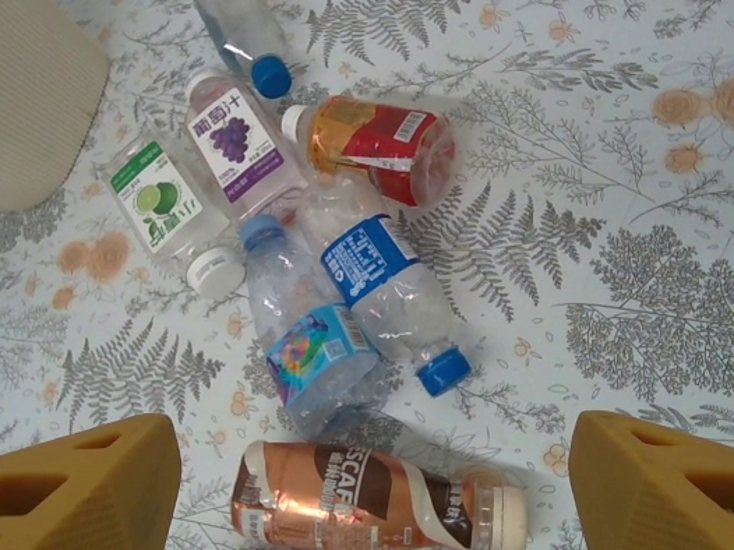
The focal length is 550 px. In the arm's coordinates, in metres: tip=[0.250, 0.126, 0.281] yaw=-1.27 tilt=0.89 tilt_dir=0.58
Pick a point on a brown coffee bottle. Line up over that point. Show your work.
Brown coffee bottle: at (377, 500)
Going straight down, the gripper lands at: (520, 456)
Offset right in the picture ≈ -0.073 m
Offset up in the picture ≈ -0.021 m
Picture right, in the arm's axes = (cos(yaw), sin(yaw)) = (cos(-1.27), sin(-1.27)) = (0.296, -0.955)
Picture up, in the arm's axes = (-sin(yaw), cos(yaw)) = (0.955, 0.296)
Move = offset right × picture right + offset up × picture up = -0.073 × (0.296, -0.955) + (-0.021) × (0.955, 0.296) = (-0.042, 0.063) m
Goal = tip + move = (0.250, 0.126) + (-0.042, 0.063) = (0.208, 0.189) m
Distance to move = √((-0.042)² + 0.063²) = 0.076 m
Lined up before moving (within 0.02 m)? 0.076 ≥ 0.02, so no
